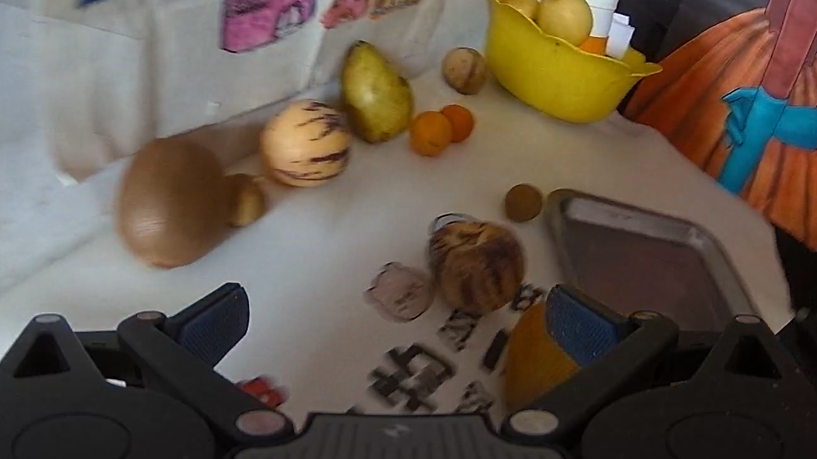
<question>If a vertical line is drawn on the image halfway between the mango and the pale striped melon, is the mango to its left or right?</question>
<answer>Right</answer>
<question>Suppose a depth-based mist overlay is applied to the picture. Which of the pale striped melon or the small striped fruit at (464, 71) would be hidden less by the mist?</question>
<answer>The pale striped melon</answer>
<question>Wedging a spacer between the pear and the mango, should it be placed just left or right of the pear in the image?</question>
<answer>Right</answer>
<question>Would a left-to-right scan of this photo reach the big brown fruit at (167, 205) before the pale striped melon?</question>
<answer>Yes</answer>
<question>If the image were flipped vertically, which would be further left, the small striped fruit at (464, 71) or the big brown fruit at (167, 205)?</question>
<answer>The big brown fruit</answer>
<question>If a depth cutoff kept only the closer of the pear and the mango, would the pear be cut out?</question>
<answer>Yes</answer>
